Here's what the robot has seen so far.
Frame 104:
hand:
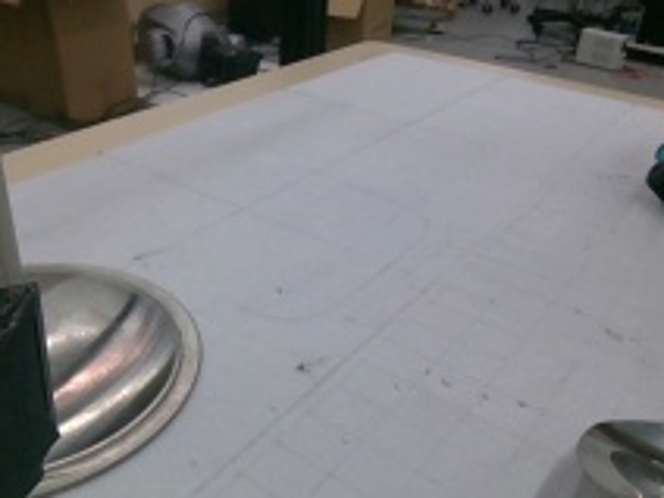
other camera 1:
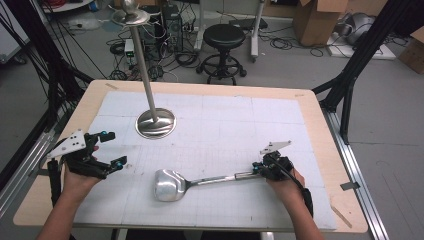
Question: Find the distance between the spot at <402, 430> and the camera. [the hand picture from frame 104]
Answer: about 25.2 cm

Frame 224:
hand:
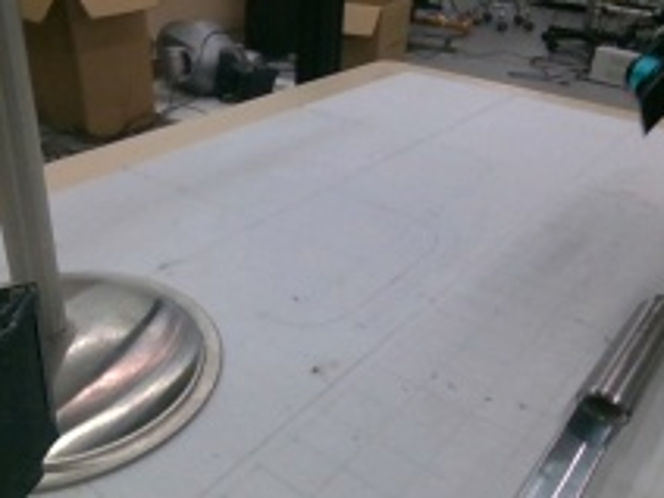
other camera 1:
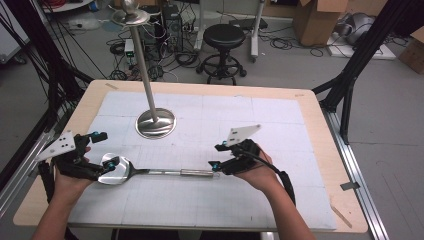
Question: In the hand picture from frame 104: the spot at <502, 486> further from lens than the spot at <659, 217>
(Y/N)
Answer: N

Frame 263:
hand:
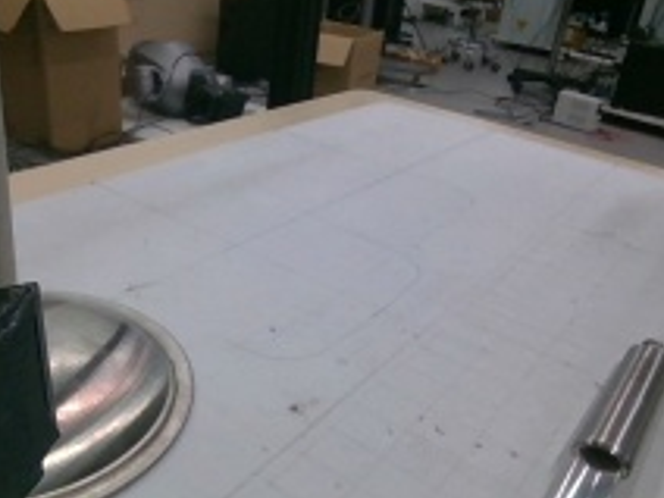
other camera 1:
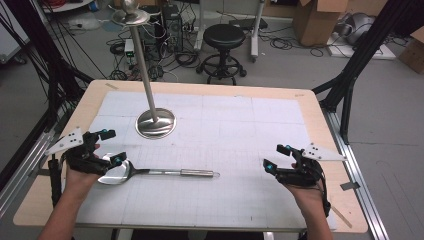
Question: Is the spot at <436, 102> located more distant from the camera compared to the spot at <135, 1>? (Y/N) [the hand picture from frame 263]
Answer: Y

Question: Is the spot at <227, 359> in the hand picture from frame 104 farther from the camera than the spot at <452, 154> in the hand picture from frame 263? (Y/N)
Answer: N

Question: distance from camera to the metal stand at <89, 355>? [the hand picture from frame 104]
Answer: about 26.4 cm

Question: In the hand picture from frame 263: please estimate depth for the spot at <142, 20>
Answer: about 298.1 cm

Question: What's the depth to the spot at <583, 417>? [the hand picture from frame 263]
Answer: about 29.6 cm

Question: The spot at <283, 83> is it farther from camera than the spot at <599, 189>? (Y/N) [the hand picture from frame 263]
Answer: Y

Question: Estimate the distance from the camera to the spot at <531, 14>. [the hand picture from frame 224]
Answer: about 458.3 cm

